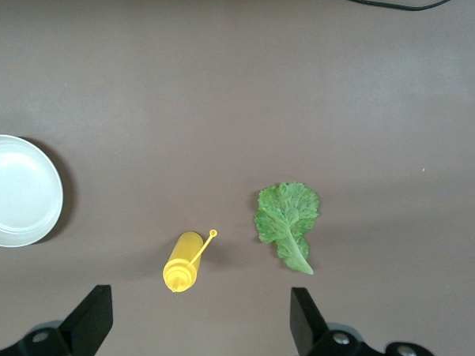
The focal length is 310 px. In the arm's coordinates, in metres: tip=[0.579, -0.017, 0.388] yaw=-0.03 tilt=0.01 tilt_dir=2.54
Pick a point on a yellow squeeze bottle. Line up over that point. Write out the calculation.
Yellow squeeze bottle: pixel (182, 265)
Spot straight below the gripper: (217, 192)
Gap right in the image ≈ -0.047 m
Gap up in the image ≈ -0.081 m
Image right, in the arm's axes = (cos(yaw), sin(yaw)) = (cos(-0.03), sin(-0.03)) = (1.000, -0.030)
Image up, in the arm's axes = (-sin(yaw), cos(yaw)) = (0.030, 1.000)
Move = gap right × image right + gap up × image up = -0.047 × (1.000, -0.030) + (-0.081) × (0.030, 1.000) = (-0.049, -0.080) m
Target = tip + move = (0.579, -0.017) + (-0.049, -0.080) = (0.530, -0.097) m
Length of the move = √((-0.049)² + (-0.080)²) = 0.094 m
Lined up to begin with (within 0.02 m)? 0.094 ≥ 0.02, so no
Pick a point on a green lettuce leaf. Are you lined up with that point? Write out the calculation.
Green lettuce leaf: pixel (286, 215)
Spot straight below the gripper: (217, 192)
Gap right in the image ≈ 0.120 m
Gap up in the image ≈ -0.040 m
Image right, in the arm's axes = (cos(yaw), sin(yaw)) = (cos(-0.03), sin(-0.03)) = (1.000, -0.030)
Image up, in the arm's axes = (-sin(yaw), cos(yaw)) = (0.030, 1.000)
Move = gap right × image right + gap up × image up = 0.120 × (1.000, -0.030) + (-0.040) × (0.030, 1.000) = (0.119, -0.044) m
Target = tip + move = (0.579, -0.017) + (0.119, -0.044) = (0.698, -0.061) m
Length of the move = √(0.119² + (-0.044)²) = 0.127 m
Lined up (within 0.02 m)? 0.127 ≥ 0.02, so no
